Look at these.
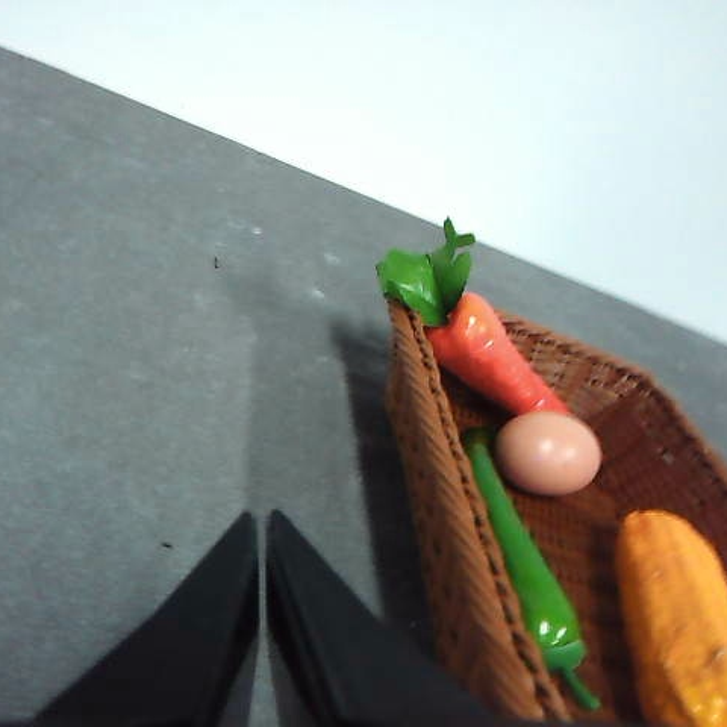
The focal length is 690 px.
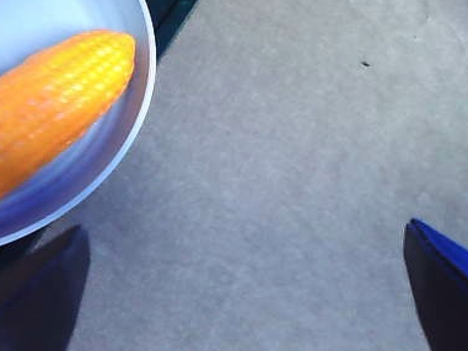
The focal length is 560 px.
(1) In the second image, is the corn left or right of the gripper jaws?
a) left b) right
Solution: a
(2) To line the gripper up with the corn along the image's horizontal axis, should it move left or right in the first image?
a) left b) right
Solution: b
